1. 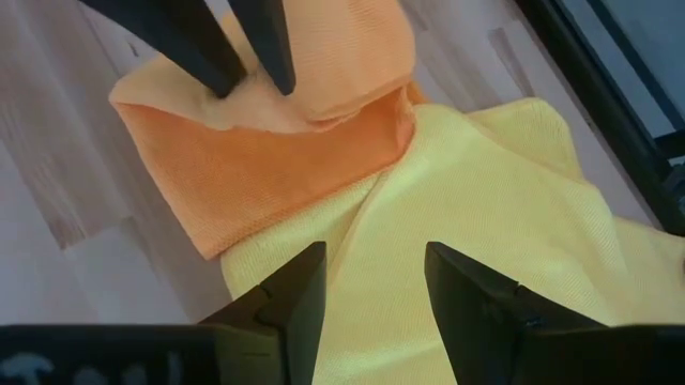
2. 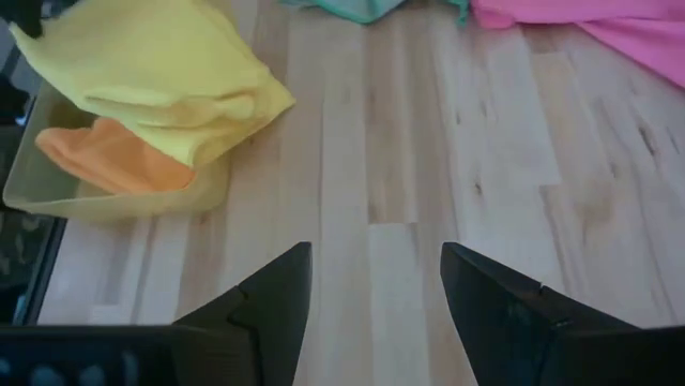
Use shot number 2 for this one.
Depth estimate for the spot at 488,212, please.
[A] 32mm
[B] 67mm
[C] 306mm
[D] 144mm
C
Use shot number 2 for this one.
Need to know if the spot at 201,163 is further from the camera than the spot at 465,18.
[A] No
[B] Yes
A
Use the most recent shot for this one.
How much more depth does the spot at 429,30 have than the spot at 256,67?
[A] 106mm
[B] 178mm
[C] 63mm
C
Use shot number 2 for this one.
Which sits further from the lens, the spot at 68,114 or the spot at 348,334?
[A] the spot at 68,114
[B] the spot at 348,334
A
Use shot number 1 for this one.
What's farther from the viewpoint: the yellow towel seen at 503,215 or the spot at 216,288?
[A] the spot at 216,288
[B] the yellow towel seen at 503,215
B
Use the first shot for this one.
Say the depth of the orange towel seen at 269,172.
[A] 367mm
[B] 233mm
B
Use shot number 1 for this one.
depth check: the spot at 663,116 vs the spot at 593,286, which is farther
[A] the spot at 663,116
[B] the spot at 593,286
A
